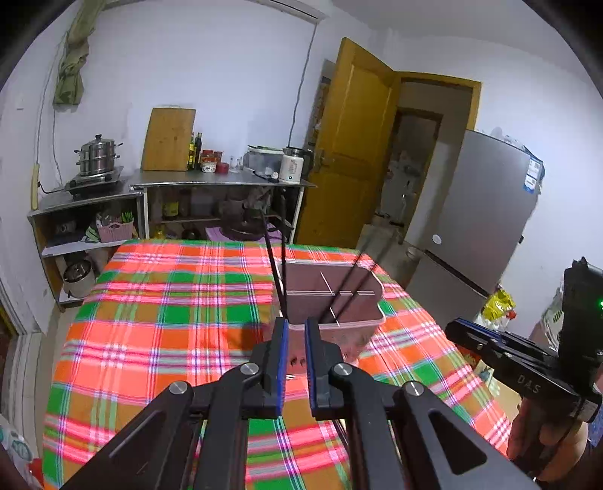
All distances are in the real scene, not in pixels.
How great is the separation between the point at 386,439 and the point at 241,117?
182.8 centimetres

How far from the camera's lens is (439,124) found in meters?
2.254

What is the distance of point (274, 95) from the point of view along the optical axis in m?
1.443

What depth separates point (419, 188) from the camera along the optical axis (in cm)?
279.3

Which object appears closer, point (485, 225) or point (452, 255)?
point (485, 225)

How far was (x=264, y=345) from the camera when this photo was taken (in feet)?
0.320

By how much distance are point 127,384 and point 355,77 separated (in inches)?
80.78

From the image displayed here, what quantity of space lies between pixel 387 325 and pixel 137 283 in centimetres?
52.1

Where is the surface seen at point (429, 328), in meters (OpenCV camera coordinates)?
(0.299, 0.147, 0.455)

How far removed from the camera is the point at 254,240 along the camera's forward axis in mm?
1521

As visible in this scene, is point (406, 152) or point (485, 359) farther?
point (406, 152)

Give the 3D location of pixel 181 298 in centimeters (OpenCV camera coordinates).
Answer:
(-21.5, 6.4, 38.5)

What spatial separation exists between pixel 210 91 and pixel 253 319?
160.7 centimetres

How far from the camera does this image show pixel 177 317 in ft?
1.134

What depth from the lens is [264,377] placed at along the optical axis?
7.7 cm

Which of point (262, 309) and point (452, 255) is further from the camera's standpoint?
point (452, 255)

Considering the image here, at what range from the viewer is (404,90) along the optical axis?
98.22 inches
